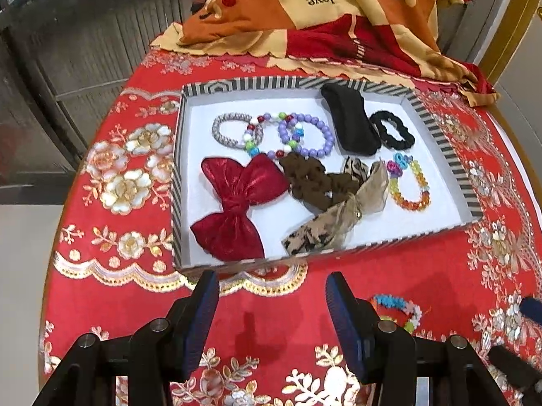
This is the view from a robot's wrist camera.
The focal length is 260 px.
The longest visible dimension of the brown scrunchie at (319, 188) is 2.7 inches.
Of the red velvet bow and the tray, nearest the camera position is the red velvet bow.
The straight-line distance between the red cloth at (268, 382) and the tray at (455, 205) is 11.5 inches.
